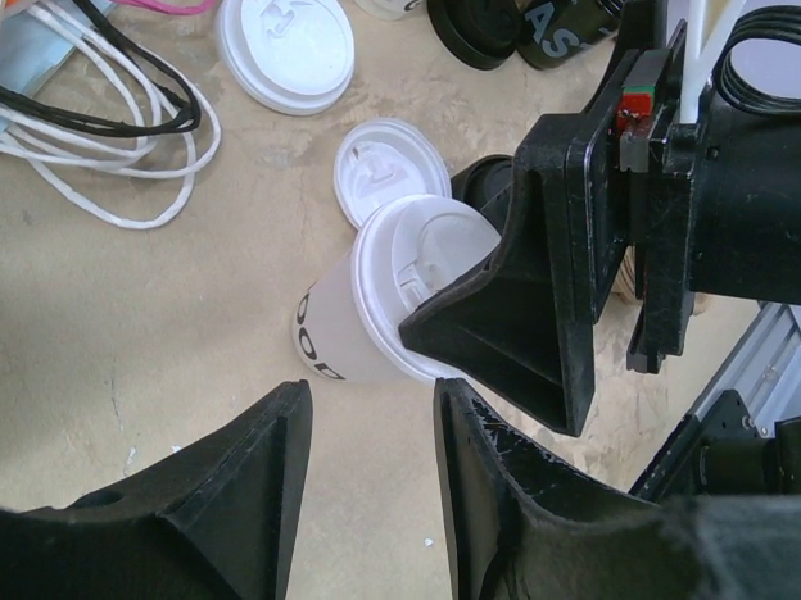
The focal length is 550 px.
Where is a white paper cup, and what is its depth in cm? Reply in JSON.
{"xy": [428, 237], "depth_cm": 24.5}
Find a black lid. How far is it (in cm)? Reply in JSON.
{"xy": [484, 48], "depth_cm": 45.6}
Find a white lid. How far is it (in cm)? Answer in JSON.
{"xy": [389, 163], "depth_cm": 38.7}
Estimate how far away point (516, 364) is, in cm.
19.0
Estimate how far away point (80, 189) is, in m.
0.283
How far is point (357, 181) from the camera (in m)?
0.371
